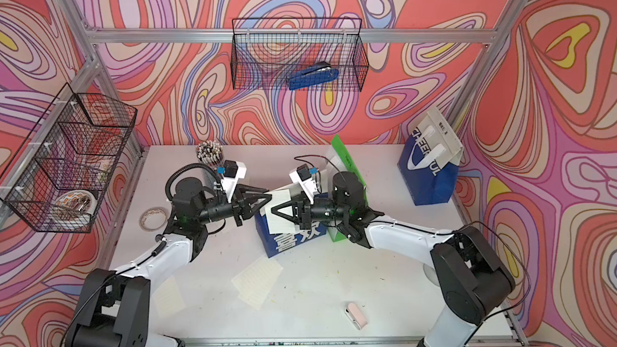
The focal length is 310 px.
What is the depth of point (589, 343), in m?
0.668
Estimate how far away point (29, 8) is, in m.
0.719
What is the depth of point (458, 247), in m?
0.529
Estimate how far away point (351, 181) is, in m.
0.697
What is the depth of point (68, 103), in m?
0.799
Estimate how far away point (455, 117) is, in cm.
112.1
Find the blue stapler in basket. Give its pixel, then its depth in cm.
(322, 72), 90.5 cm
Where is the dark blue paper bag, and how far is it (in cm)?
(425, 178), 95.8 cm
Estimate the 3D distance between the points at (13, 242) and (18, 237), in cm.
1.2
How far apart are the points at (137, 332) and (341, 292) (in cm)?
58.6
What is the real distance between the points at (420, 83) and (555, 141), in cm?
42.8
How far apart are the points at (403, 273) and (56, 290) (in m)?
0.941
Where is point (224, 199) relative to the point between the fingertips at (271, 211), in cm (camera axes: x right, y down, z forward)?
-10.9, -3.7, -6.4
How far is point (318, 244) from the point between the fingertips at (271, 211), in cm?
23.4
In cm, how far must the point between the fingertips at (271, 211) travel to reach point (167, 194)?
27.0
